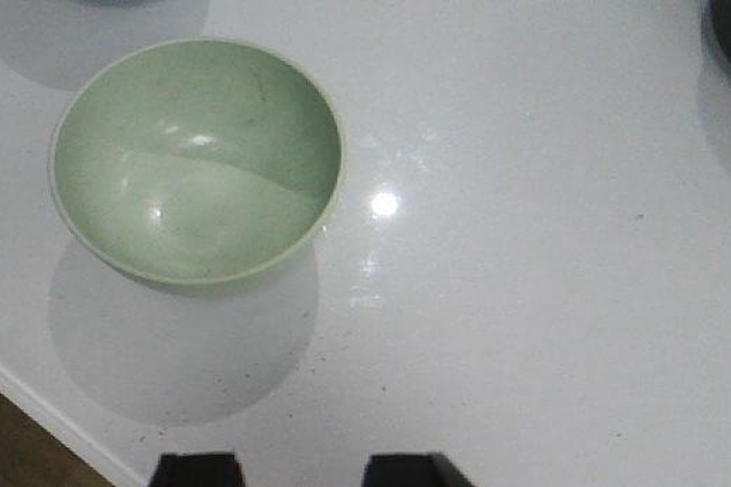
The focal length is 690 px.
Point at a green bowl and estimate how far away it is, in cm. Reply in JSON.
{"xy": [196, 154], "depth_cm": 37.2}
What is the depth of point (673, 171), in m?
0.385
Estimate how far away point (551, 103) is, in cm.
40.3
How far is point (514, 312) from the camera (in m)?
0.352
